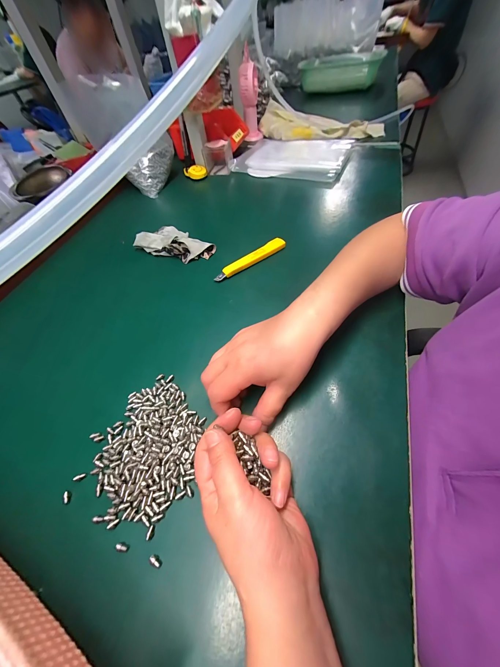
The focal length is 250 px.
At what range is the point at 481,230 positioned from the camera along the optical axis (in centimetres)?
21.8

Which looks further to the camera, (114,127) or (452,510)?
(114,127)

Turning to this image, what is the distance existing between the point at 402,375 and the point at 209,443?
0.701 ft

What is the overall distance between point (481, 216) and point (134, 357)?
0.413 metres

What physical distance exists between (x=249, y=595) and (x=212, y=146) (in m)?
0.726

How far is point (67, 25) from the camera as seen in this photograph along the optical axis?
1.073 m

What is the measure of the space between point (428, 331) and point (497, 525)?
34.7 centimetres

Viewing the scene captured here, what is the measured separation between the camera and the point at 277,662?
12.5 cm

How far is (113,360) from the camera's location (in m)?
0.336

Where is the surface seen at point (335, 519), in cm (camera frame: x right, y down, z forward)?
(6.9, 14.8, 19.6)

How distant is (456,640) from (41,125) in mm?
1074

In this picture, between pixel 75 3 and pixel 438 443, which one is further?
pixel 75 3

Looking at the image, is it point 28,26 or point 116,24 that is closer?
point 28,26

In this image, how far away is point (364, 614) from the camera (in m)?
0.165

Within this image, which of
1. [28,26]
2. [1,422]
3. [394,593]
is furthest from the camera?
[28,26]

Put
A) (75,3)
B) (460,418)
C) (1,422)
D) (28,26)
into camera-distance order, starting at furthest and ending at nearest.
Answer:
(75,3) → (28,26) → (1,422) → (460,418)

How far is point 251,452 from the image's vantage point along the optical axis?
0.191 meters

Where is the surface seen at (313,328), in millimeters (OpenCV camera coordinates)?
(59, -5, 227)

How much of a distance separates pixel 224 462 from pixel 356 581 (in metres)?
0.126

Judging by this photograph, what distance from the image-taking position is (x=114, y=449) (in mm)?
247

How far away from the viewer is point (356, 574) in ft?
0.575

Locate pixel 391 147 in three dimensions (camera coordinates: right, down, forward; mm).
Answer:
(324, -426, 564)

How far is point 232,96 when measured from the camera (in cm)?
74.9
